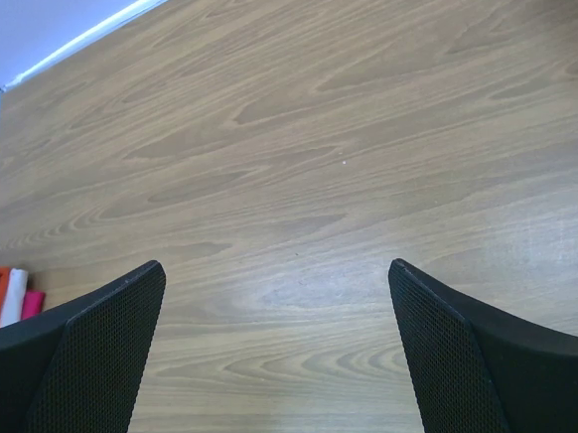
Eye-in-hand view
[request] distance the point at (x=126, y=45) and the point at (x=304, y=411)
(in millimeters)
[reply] 574 mm
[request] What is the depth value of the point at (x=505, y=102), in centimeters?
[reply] 33.2 cm
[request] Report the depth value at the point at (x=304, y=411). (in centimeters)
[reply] 35.9 cm
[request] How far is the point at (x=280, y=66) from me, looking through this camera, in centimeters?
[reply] 45.2 cm
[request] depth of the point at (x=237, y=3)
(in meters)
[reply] 0.504 m
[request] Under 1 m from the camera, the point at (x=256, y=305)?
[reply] yes
